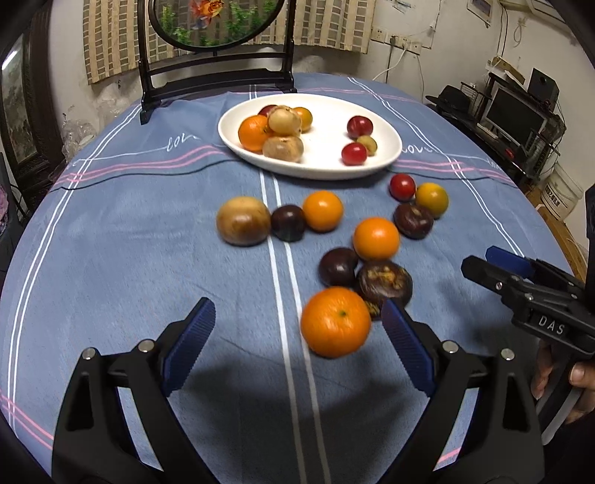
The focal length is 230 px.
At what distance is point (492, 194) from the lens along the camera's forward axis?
27.7 centimetres

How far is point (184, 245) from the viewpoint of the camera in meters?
0.180

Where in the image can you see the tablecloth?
(130,242)

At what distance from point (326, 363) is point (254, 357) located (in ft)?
0.154

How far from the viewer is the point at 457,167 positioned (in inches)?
11.89

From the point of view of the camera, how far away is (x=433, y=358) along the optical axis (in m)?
0.061

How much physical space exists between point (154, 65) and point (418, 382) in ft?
4.392

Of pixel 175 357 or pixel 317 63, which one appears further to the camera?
pixel 317 63

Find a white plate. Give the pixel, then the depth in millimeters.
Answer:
(386, 148), 287 millimeters

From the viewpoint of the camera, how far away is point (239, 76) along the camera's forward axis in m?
0.426

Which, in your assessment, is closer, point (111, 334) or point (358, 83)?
point (111, 334)

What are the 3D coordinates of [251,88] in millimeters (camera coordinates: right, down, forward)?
(-118, -379, 490)

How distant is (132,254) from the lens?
0.553ft

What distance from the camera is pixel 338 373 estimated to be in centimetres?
12.7

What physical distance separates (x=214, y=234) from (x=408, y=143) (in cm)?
34.0

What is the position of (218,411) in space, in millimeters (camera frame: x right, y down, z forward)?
(-49, 108, 103)

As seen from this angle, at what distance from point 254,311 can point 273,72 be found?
52.7cm

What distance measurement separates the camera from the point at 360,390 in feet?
0.391

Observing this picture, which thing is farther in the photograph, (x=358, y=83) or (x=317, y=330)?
(x=358, y=83)
